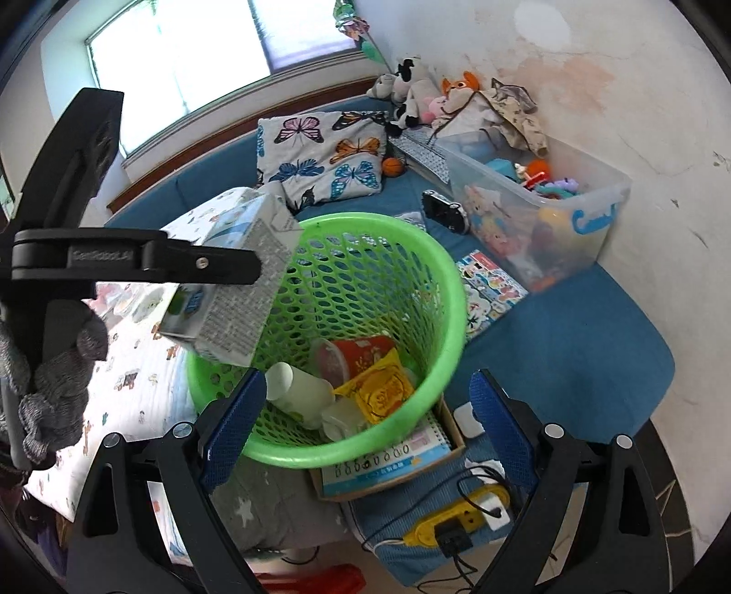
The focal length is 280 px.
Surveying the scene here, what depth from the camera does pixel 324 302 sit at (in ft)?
1.328

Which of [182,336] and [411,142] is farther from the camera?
[411,142]

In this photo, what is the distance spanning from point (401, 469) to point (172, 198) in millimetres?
1522

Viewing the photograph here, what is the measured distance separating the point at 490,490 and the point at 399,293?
0.314 m

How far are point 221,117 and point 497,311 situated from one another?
2.029 m

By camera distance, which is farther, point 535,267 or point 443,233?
point 443,233

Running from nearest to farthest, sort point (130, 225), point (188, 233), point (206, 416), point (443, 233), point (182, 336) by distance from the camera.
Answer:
1. point (206, 416)
2. point (182, 336)
3. point (188, 233)
4. point (443, 233)
5. point (130, 225)

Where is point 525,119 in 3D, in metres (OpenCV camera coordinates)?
(0.420, -0.470, 0.559)

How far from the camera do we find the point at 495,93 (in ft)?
2.031

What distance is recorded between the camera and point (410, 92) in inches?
37.06

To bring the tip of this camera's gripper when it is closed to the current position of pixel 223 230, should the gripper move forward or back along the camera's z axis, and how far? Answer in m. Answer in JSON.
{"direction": "forward", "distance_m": 0.043}

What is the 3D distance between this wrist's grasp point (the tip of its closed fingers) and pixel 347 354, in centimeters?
23.9

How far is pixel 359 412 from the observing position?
0.303 m

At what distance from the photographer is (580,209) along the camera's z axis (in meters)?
0.357

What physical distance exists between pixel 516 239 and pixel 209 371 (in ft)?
1.859

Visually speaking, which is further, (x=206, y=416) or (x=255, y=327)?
(x=255, y=327)

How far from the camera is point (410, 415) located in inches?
6.43

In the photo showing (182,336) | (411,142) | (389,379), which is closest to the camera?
(182,336)

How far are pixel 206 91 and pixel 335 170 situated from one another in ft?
4.731

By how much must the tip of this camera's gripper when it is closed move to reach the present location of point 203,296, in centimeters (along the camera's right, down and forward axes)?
(-9.0, -3.6, 0.4)

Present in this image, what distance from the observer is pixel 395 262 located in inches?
12.49

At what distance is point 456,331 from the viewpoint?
0.637ft

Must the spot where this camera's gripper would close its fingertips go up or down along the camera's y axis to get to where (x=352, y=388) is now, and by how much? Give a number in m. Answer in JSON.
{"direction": "down", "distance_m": 0.071}

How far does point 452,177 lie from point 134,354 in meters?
0.782

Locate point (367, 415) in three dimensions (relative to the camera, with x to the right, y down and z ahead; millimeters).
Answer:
(-1, 126, 275)

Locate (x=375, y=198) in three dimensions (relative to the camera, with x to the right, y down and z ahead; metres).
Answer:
(0.028, -0.356, 1.008)

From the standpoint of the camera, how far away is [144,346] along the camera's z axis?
26.9 centimetres
